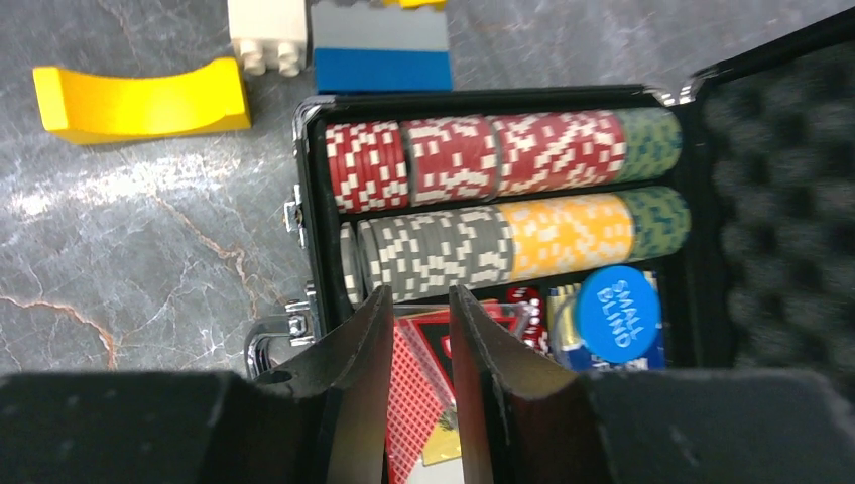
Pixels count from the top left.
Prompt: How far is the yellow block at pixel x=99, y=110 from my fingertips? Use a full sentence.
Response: The straight-line distance between the gripper tips and the yellow block at pixel x=99, y=110 is 6.3 inches.

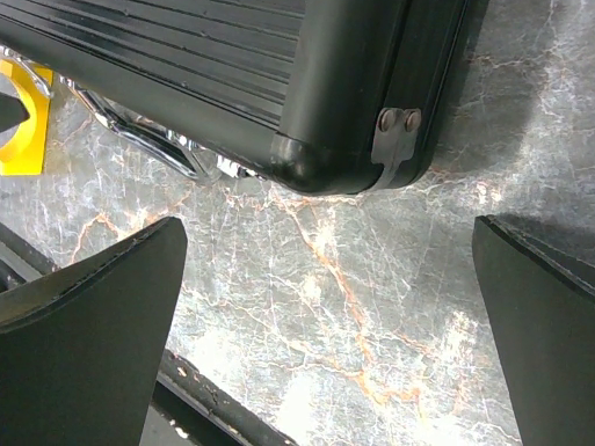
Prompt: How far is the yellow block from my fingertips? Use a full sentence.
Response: The straight-line distance between the gripper tips and the yellow block is 11.5 inches.

